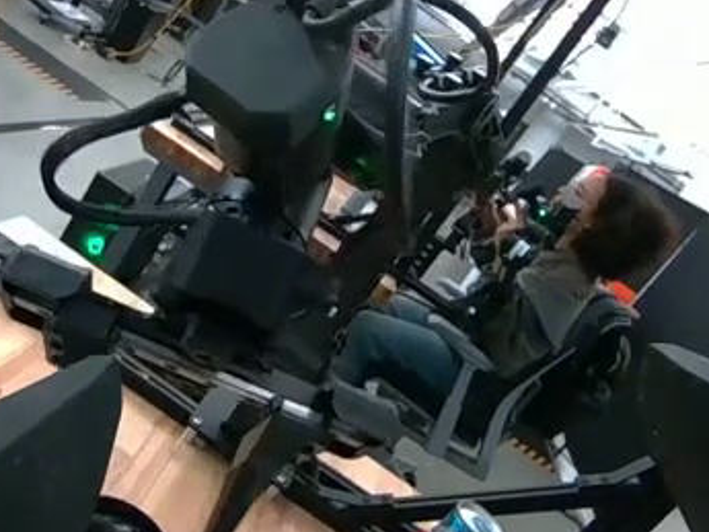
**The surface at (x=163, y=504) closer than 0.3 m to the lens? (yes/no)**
no

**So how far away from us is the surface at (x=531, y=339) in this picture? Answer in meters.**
1.875 m

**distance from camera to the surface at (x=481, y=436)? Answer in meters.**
1.898 m

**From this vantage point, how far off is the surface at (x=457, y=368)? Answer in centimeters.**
191.5 cm

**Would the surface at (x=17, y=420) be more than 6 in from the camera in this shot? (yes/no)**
no

